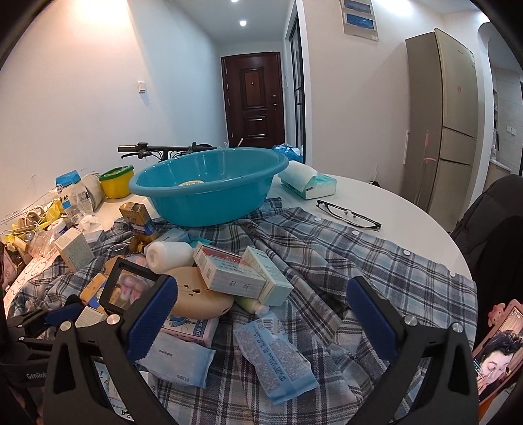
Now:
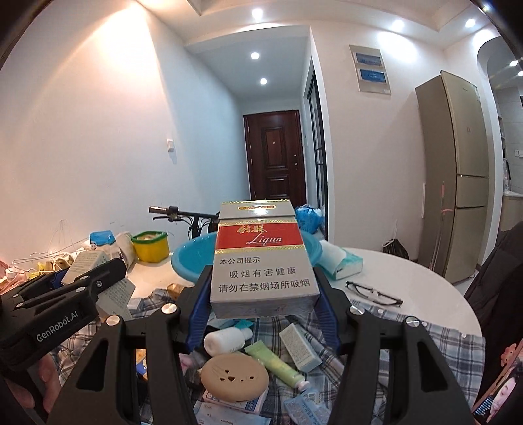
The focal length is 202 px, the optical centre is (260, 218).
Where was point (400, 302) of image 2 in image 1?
[379, 226]
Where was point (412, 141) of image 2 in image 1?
[397, 87]
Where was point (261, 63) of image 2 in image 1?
[241, 6]
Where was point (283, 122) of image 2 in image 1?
[263, 64]
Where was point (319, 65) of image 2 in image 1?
[302, 8]
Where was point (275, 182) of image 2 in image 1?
[253, 122]
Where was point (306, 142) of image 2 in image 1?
[286, 83]
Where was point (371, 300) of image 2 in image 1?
[346, 221]
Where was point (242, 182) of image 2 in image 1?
[219, 123]
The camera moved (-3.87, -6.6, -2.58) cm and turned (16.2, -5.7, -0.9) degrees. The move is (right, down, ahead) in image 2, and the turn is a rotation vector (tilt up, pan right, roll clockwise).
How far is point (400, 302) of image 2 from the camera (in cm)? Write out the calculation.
In image 1: (379, 226)
Lens distortion: too large to triangulate
Depth by eye ≈ 29.6 cm
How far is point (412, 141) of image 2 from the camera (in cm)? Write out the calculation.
In image 1: (397, 87)
Lens distortion: too large to triangulate
Depth by eye ≈ 131.9 cm
